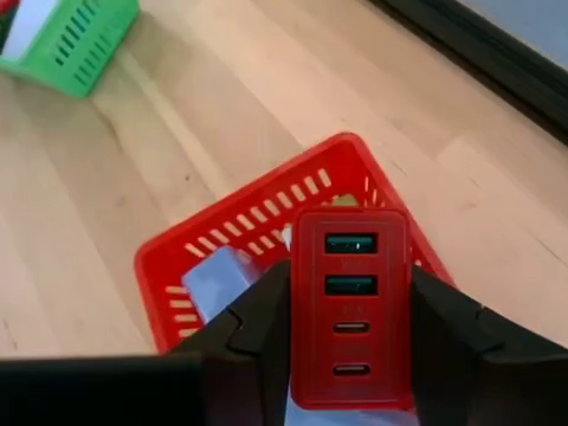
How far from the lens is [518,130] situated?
19.6cm

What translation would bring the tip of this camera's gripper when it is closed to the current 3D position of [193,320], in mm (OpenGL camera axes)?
(-59, -30, -70)

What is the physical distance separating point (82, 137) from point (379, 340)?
279 millimetres

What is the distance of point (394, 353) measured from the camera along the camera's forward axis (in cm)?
8.5

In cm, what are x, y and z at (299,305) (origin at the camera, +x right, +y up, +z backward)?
(0.4, -2.1, -8.7)

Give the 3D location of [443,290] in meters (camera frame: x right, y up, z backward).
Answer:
(0.035, -0.017, -0.081)

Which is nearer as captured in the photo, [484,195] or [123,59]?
[484,195]

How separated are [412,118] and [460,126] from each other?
2.7 centimetres

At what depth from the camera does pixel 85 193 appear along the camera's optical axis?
10.75 inches

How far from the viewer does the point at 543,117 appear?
0.191 metres

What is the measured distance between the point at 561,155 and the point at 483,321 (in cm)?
16.8

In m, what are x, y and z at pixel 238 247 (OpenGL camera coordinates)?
(-0.022, -0.017, -0.192)

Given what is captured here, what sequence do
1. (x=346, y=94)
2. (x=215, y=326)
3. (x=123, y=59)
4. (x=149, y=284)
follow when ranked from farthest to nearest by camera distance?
(x=123, y=59)
(x=346, y=94)
(x=149, y=284)
(x=215, y=326)

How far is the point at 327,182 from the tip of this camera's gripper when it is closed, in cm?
7.9

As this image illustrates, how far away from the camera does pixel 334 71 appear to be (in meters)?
0.243

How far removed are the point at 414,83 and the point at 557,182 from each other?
9.5 centimetres

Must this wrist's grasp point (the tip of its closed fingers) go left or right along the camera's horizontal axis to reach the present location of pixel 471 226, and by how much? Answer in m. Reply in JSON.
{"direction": "right", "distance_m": 0.077}

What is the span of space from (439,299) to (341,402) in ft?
0.108

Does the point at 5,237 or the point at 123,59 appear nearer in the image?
the point at 5,237

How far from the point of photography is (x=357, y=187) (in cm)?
17.8

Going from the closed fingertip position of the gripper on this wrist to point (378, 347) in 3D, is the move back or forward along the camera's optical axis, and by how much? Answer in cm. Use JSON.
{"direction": "back", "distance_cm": 2.3}

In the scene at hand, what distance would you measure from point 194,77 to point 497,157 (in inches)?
8.08

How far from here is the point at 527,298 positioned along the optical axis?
172 mm

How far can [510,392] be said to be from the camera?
1.96 inches

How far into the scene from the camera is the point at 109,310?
23.9cm

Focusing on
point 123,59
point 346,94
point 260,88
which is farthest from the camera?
point 123,59

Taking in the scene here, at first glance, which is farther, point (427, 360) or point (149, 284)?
point (149, 284)
